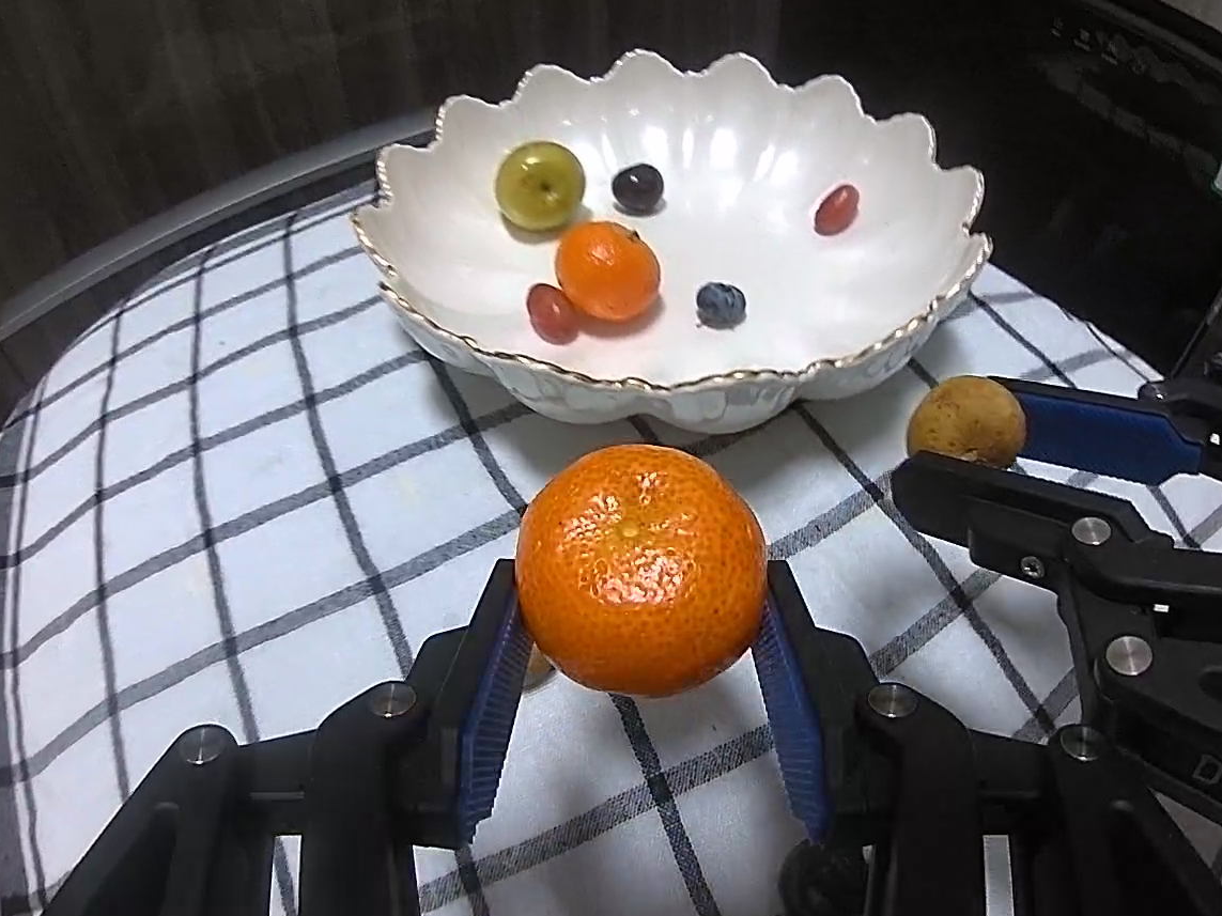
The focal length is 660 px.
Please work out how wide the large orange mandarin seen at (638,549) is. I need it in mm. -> ~41 mm.
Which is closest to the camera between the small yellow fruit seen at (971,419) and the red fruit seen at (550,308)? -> The small yellow fruit.
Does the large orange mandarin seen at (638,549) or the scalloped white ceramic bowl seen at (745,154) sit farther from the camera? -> The scalloped white ceramic bowl.
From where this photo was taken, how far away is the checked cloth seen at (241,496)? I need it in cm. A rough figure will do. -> ~24 cm.
